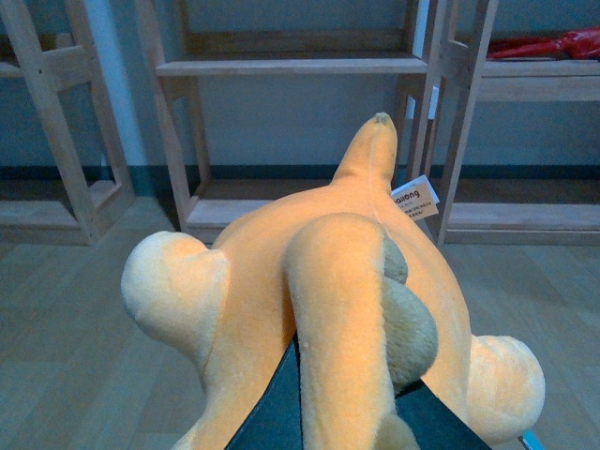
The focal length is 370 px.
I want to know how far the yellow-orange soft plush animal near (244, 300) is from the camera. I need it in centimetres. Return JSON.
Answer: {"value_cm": 12.7}
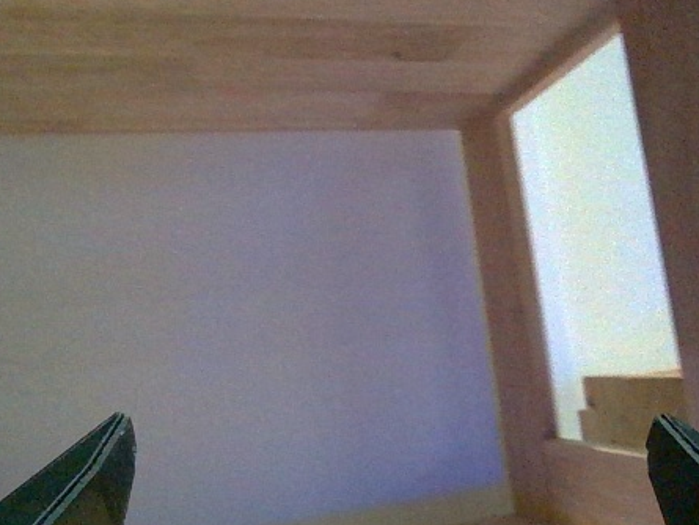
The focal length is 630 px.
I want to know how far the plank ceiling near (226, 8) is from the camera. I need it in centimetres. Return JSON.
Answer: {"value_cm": 38.7}
